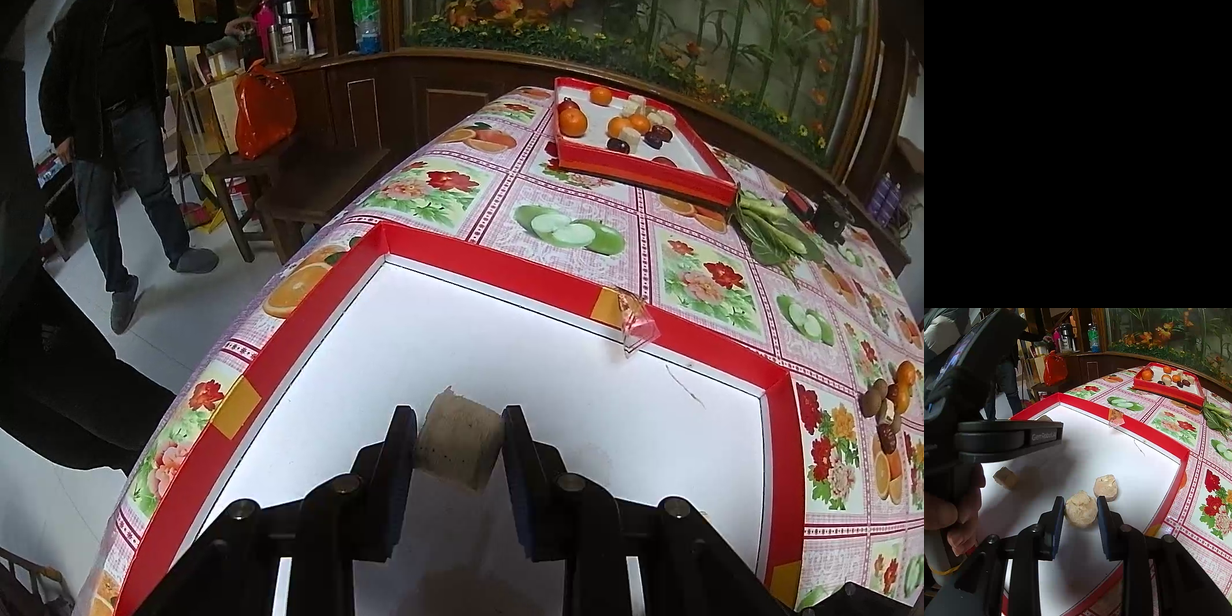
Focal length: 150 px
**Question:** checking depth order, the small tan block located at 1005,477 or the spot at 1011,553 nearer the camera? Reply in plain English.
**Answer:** Between the small tan block located at 1005,477 and the spot at 1011,553, the one more in the foreground is the spot at 1011,553.

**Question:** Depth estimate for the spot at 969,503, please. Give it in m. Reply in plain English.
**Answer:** The camera sees the spot at 969,503 at a depth of 0.082 metres.

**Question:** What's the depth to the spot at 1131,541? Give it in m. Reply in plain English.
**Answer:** Judging by eye, the spot at 1131,541 is 0.064 metres from the camera.

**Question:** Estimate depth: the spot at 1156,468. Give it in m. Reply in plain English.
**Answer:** The estimated depth of the spot at 1156,468 from the camera is 0.166 metres.

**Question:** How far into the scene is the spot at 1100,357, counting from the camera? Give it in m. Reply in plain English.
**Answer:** From the lens, the spot at 1100,357 is about 1.104 metres away.

